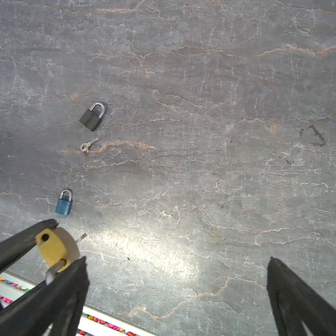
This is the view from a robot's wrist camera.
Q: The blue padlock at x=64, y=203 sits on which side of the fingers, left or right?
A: left
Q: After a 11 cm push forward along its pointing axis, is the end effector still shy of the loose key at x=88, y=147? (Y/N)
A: Y
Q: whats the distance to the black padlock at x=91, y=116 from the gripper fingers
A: approximately 33.7 cm
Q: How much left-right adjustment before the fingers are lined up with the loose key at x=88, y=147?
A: left by 16.7 cm
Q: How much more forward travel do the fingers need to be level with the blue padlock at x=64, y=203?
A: approximately 22.6 cm
